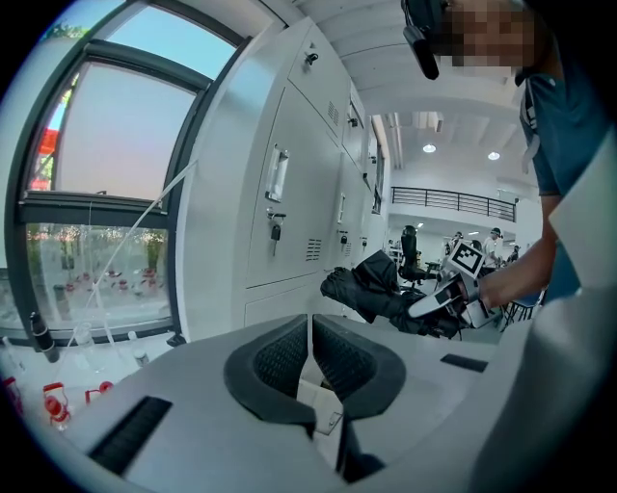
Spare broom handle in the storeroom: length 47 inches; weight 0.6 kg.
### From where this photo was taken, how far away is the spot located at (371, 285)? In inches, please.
11.4

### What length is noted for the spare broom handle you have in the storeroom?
The spare broom handle is 47 inches long.

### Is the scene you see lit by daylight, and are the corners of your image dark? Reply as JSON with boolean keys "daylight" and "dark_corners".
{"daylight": true, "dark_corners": true}

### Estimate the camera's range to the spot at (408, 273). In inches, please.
91.0

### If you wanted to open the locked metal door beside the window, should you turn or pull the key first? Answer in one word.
Turn

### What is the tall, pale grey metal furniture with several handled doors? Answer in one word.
Cabinet

